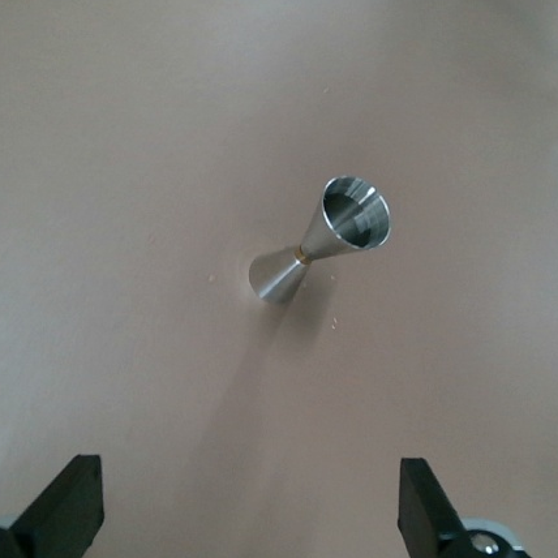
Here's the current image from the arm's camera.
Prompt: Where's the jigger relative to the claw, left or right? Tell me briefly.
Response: Looks like right.

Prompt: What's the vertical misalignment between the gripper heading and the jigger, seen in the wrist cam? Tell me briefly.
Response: Just 8.2 cm up.

